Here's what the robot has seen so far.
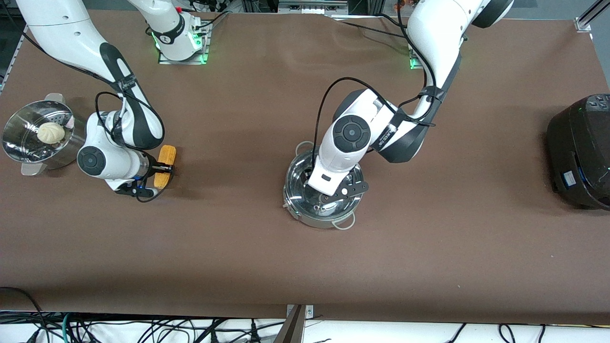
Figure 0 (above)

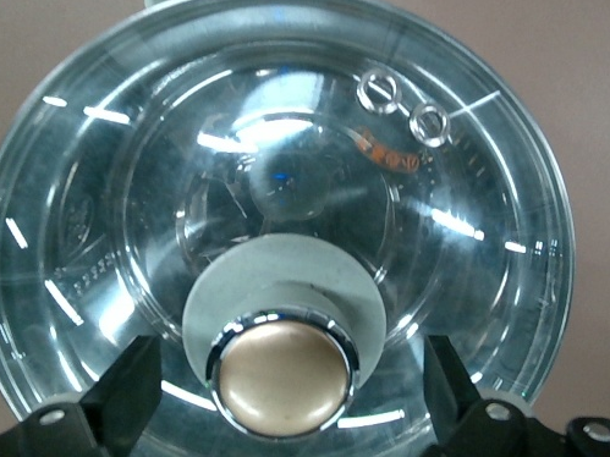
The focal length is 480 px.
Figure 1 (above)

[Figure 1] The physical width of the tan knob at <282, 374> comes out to 3.7 centimeters.
